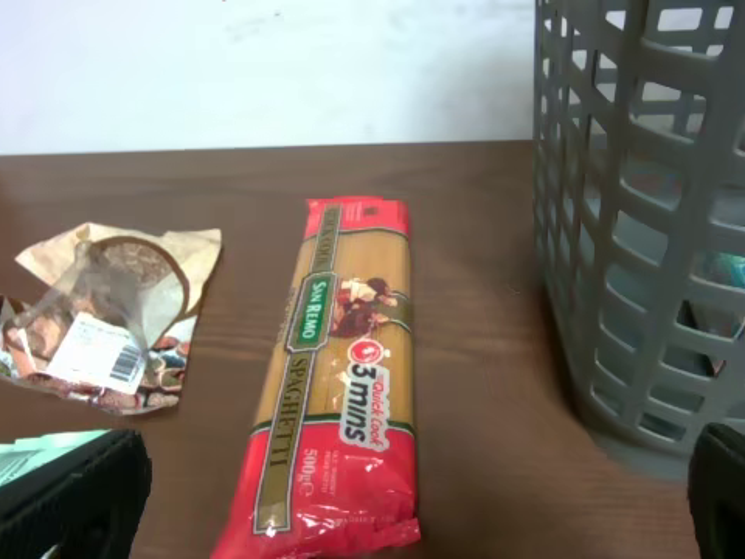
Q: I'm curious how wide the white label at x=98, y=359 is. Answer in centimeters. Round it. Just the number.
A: 5
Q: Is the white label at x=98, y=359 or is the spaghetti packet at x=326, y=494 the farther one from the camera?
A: white label
